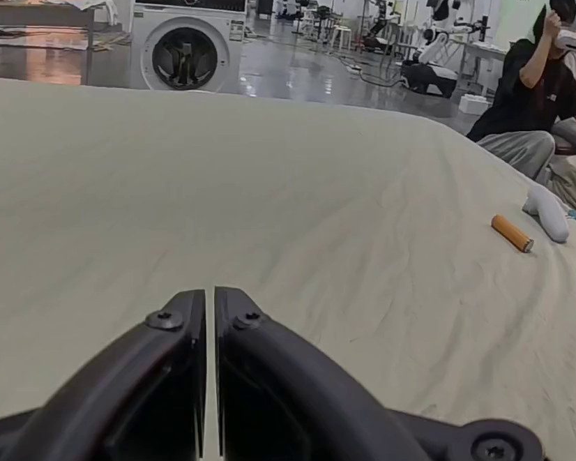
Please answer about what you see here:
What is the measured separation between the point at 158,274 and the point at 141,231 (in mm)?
71

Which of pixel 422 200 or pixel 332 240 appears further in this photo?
pixel 422 200

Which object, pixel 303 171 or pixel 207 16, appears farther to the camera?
pixel 207 16

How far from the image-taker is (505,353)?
33.9 cm

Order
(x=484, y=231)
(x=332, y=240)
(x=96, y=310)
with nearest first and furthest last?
(x=96, y=310) → (x=332, y=240) → (x=484, y=231)

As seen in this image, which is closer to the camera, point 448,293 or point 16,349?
point 16,349

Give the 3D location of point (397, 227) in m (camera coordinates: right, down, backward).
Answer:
(0.141, 0.000, -0.510)

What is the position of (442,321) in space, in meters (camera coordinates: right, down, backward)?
(0.149, 0.093, -0.370)

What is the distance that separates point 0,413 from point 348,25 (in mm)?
8057

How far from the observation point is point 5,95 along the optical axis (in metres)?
0.666

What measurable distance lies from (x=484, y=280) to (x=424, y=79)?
458.8 centimetres

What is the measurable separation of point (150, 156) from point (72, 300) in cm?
31.0

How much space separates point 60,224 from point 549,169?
1.677 metres

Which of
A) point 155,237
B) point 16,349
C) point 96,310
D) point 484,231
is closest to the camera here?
point 16,349

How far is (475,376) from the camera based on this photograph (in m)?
0.313

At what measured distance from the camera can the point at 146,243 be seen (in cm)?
38.8

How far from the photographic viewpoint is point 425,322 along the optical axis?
367 millimetres

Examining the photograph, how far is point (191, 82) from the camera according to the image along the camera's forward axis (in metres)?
2.042

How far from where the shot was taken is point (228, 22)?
176.9 centimetres

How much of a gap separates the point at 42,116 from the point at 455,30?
4.857 meters

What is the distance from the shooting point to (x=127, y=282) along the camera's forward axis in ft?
1.107

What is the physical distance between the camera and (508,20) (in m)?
4.409

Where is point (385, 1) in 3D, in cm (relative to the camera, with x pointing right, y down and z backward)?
(207.1, -425.6, -667.2)
